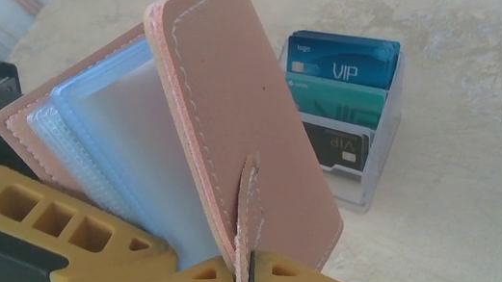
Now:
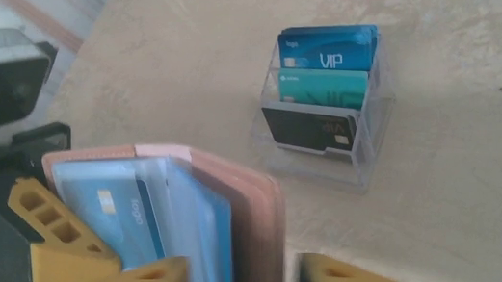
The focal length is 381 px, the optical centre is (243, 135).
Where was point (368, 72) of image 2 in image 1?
[386, 91]
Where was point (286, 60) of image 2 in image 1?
[294, 64]
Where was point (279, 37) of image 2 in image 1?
[290, 38]
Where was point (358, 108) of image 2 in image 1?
[373, 127]
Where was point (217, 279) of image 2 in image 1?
moved
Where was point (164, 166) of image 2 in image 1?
hidden
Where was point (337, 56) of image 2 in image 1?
[352, 68]
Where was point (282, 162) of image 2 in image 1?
hidden
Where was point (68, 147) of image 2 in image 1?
moved
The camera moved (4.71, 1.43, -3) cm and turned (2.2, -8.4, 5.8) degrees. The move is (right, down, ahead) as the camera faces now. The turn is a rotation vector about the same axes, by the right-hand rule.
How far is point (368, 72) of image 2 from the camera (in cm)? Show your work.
Same point in image 1: (386, 91)
Lens distortion: small
Without the rotation = (386, 91) rotated by (-2.2, 8.4, -5.8) degrees = (448, 85)
Disparity in x = 448 - 368 = 80 px
Pixels from centre = 448 - 243 = 205 px
Depth = (focal length * move right - pixels from centre * move ahead) / disparity = (381 * 4.71 - 205 * (-3)) / 80 = (1794.51 - (-615)) / 80 = 2409.51 / 80 = 30.1 cm
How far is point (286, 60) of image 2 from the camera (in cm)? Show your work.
Same point in image 1: (294, 64)
Lens distortion: small
Without the rotation = (294, 64) rotated by (-2.2, 8.4, -5.8) degrees = (345, 69)
Disparity in x = 345 - 286 = 59 px
Pixels from centre = 345 - 243 = 102 px
Depth = (focal length * move right - pixels from centre * move ahead) / disparity = (381 * 4.71 - 102 * (-3)) / 59 = (1794.51 - (-306)) / 59 = 2100.51 / 59 = 35.6 cm
